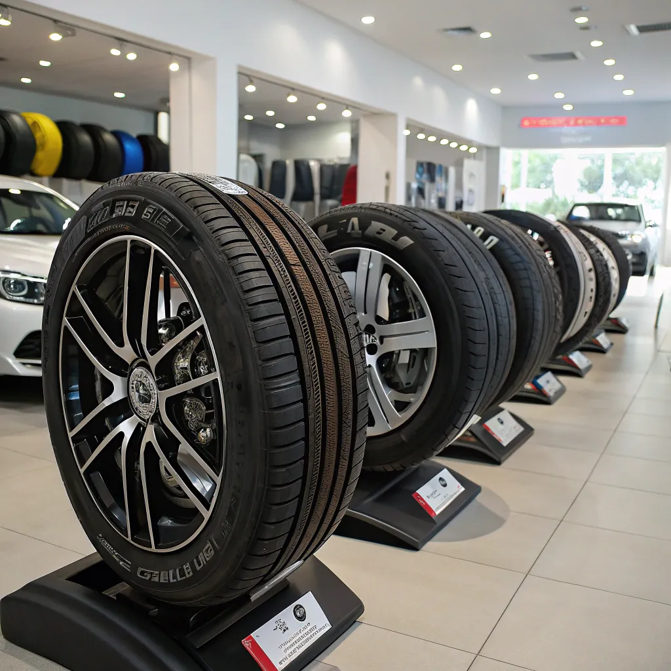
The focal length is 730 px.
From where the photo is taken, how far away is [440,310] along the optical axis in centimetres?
263

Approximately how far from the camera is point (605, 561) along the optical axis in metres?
2.52

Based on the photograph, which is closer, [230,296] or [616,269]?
[230,296]

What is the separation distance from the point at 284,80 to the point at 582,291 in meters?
6.52

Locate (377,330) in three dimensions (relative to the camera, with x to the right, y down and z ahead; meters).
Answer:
(0.16, -0.02, 2.84)

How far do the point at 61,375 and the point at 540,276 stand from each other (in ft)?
7.62

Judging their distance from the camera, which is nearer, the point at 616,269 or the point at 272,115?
the point at 616,269

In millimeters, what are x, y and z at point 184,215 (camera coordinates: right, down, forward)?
(-312, -248, 1509)

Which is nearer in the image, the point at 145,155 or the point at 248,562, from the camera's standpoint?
the point at 248,562

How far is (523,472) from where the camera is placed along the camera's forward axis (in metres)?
3.48

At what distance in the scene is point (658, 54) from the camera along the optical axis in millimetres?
13812

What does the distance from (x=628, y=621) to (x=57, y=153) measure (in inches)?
333

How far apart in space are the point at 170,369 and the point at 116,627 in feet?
1.97

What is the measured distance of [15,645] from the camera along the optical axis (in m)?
1.93

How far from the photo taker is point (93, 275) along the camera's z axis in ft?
5.98

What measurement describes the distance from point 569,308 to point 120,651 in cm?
391

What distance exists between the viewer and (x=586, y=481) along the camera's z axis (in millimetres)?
3377

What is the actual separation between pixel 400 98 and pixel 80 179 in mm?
6765

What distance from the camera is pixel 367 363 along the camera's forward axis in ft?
9.48

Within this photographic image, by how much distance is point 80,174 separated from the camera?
9031 millimetres

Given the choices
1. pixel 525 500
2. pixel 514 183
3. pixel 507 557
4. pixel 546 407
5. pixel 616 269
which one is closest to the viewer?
pixel 507 557

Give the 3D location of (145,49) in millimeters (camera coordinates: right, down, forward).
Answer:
(-2108, -3168, 8086)

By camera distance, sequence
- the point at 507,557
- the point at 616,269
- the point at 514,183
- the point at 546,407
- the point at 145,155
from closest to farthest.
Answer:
the point at 507,557
the point at 546,407
the point at 616,269
the point at 145,155
the point at 514,183
